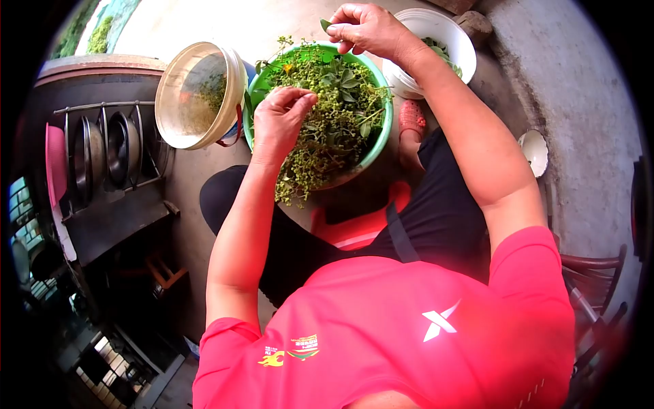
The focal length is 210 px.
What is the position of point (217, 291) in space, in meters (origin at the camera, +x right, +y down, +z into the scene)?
(-0.162, 0.121, 0.255)

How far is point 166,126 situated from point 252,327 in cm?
59.6

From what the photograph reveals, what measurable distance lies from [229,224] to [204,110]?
0.589m

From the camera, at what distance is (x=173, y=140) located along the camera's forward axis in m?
0.453

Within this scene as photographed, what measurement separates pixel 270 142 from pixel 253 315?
0.243 meters

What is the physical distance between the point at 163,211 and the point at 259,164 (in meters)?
1.023

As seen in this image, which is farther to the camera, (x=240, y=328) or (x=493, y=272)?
(x=240, y=328)

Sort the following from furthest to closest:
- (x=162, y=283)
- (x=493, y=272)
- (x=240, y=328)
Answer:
(x=162, y=283)
(x=240, y=328)
(x=493, y=272)

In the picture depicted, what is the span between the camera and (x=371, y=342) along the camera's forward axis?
0.175m

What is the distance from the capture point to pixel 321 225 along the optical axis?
0.666 m

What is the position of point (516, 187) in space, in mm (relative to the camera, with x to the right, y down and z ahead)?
(218, -25, 169)

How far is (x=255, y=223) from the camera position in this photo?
11.02 inches

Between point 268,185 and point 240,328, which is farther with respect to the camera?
point 268,185

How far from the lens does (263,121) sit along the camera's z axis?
25.6 cm

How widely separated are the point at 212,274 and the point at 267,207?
0.137 m

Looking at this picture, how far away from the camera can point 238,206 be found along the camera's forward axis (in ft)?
0.905

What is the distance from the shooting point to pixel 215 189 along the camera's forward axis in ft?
1.196

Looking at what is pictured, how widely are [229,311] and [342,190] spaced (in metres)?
0.641

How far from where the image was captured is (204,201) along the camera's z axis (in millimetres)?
360

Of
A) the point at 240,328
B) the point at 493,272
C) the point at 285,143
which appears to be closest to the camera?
the point at 493,272

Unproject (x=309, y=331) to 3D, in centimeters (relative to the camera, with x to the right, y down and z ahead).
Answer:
(-2.3, 14.0, 20.6)

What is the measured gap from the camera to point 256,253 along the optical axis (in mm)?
290
